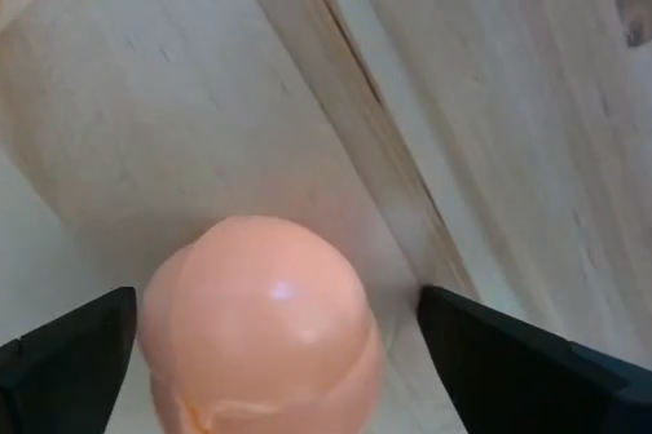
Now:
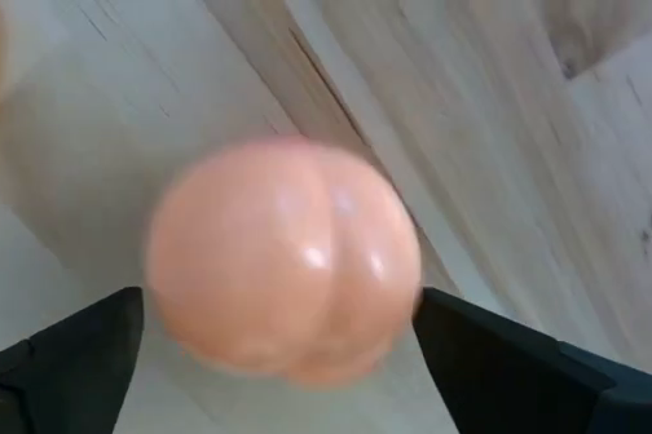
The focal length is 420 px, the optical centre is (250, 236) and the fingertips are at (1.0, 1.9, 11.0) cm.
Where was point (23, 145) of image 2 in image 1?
[19, 84]
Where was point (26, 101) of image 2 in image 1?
[25, 41]
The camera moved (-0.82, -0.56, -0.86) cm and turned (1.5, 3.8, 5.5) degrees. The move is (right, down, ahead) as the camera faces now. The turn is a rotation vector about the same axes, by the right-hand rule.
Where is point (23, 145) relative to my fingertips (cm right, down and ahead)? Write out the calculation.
Same point in image 1: (19, 84)
Lens distortion: small
Corrected for the turn = (19, 84) rotated by (-1.5, -3.8, -5.5) degrees = (-30, 115)
Shift in x = -30 − 23 = -53 px
Pixels from centre = -30 − 250 = -280 px
Depth = (focal length × move right − pixels from centre × move ahead) / shift = (420 × (-0.82) − (-280) × (-0.86)) / (-53) = (-344.4 − 240.8) / (-53) = -585.2 / (-53) = 11.0 cm
Right of the camera = (x − centre x) × depth / focal length = (23 − 250) × 11.0 / 420 = -5.9 cm
Down from the camera = (y − centre y) × depth / focal length = (145 − 236) × 11.0 / 420 = -2.4 cm
From the fingertips = (right, down, depth) − fingertips = (-5.9, -2.4, 11.0) − (1.0, 1.9, 11.0) = (-6.9, -4.3, 0.0) cm
Between the fingers? no
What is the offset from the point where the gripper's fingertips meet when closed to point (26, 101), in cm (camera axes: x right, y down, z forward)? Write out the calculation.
Same point in image 1: (25, 41)
Lens distortion: small
Corrected for the turn = (25, 41) rotated by (-1.5, -3.8, -5.5) degrees = (-27, 71)
Shift in x = -27 − 26 = -53 px
Pixels from centre = -27 − 250 = -277 px
Depth = (focal length × move right − pixels from centre × move ahead) / shift = (420 × (-0.82) − (-277) × (-0.86)) / (-53) = (-344.4 − 238.22) / (-53) = -582.62 / (-53) = 11.0 cm
Right of the camera = (x − centre x) × depth / focal length = (26 − 250) × 11.0 / 420 = -5.9 cm
Down from the camera = (y − centre y) × depth / focal length = (101 − 236) × 11.0 / 420 = -3.5 cm
From the fingertips = (right, down, depth) − fingertips = (-5.9, -3.5, 11.0) − (1.0, 1.9, 11.0) = (-6.9, -5.4, 0.0) cm
Between the fingers? no
